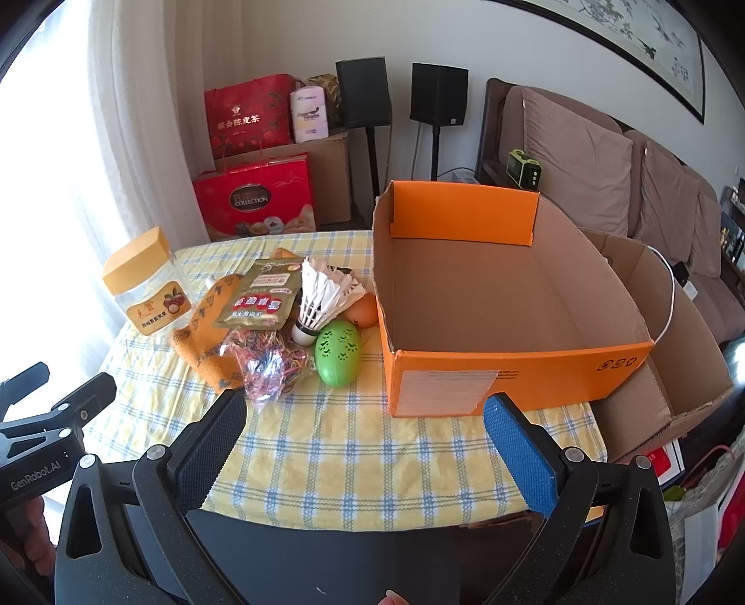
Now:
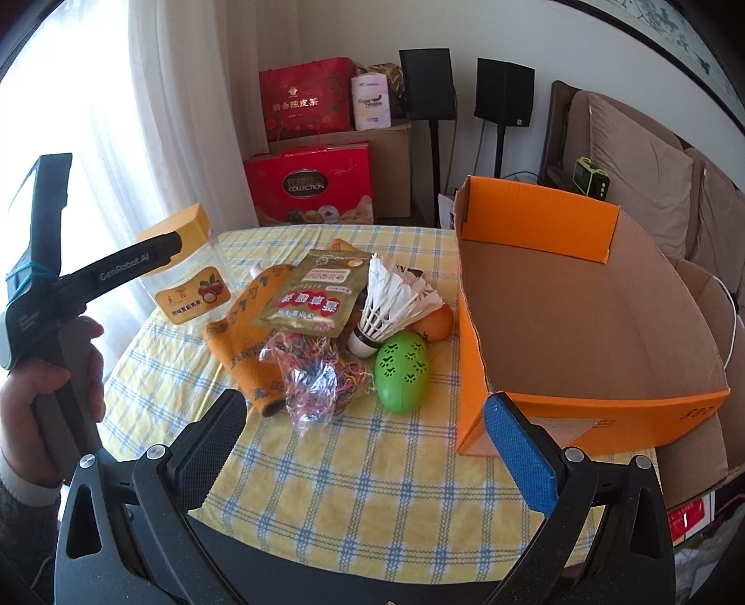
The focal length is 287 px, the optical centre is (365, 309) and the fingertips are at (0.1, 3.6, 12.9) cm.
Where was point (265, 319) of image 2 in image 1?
[222, 321]
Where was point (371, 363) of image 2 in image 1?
[312, 349]
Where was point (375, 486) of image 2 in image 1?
[325, 448]
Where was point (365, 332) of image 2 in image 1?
[304, 324]
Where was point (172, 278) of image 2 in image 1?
[140, 294]
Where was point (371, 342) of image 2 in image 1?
[310, 331]
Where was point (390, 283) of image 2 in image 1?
[318, 280]
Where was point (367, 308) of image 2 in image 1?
[303, 303]
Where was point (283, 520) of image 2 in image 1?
[253, 486]
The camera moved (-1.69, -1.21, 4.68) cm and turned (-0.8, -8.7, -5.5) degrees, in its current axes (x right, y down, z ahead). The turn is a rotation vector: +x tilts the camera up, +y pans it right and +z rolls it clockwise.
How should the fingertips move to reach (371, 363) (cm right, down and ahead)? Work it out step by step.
In image 1: (312, 349)
Lens distortion: small
Corrected for the turn = (312, 349) rotated by (0.8, 8.7, 5.5) degrees = (353, 341)
Shift in y = 341 - 363 = -22 px
Pixels from centre = 341 - 309 = 32 px
Depth = (focal length × move down - pixels from centre × move ahead) / shift = (287 × (-1.21) - 32 × 4.68) / (-22) = (-347.27 - 149.76) / (-22) = -497.03 / (-22) = 22.6 cm
Right of the camera = (x - centre x) × depth / focal length = (371 - 365) × 22.6 / 287 = 0.5 cm
Down from the camera = (y - centre y) × depth / focal length = (363 - 309) × 22.6 / 287 = 4.3 cm
Offset = (right, down, depth) - fingertips = (0.5, 4.3, 22.6) - (0.1, 3.6, 12.9) = (0.4, 0.7, 9.7) cm
Is that point where the fingertips would close? no
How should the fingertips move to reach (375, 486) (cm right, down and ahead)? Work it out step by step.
In image 1: (325, 448)
Lens distortion: too large to triangulate
Depth by eye ≈ 16.5 cm
Right of the camera ≈ 0.7 cm
Down from the camera ≈ 11.7 cm
Offset = (right, down, depth) - fingertips = (0.7, 11.7, 16.5) - (0.1, 3.6, 12.9) = (0.6, 8.1, 3.6) cm
Is that point where the fingertips would close? no
